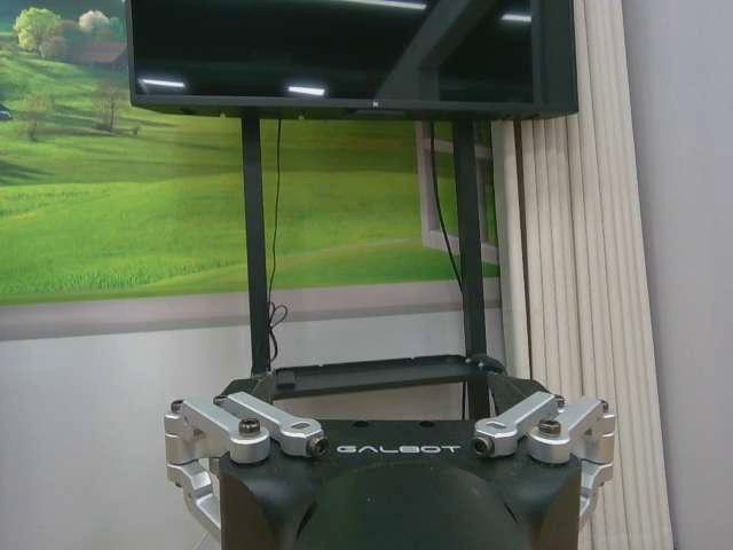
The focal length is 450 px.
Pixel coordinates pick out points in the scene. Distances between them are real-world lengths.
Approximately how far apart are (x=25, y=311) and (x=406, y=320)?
920 mm

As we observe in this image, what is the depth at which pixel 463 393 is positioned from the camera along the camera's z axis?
110.1cm

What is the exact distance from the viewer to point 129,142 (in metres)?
1.085

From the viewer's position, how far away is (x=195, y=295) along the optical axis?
3.621 feet

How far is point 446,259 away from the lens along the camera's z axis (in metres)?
1.194

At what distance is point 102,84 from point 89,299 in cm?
52.4

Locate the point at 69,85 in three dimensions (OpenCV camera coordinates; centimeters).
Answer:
(-70.1, -46.8, 106.6)

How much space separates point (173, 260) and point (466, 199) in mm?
732

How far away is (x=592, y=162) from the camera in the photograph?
1099mm

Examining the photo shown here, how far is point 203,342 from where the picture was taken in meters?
1.106

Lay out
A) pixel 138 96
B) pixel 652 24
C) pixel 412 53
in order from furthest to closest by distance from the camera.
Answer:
pixel 652 24 → pixel 412 53 → pixel 138 96

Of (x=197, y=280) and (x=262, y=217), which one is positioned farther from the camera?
(x=197, y=280)

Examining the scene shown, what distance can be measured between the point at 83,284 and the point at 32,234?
0.165 meters

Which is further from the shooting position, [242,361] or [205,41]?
[242,361]

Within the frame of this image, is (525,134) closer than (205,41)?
No

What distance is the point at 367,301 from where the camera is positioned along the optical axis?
116.3cm

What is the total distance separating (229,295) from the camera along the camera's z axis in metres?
1.116

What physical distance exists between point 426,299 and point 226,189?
58.4 cm

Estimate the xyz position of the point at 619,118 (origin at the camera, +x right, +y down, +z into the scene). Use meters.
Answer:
(0.645, -0.402, 1.107)

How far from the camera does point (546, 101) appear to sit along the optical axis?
39.23 inches

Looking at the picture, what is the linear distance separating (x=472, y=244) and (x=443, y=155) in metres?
0.274

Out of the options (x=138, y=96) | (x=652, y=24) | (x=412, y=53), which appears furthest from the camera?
(x=652, y=24)

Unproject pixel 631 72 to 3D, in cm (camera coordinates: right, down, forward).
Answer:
(69.9, -53.4, 114.2)
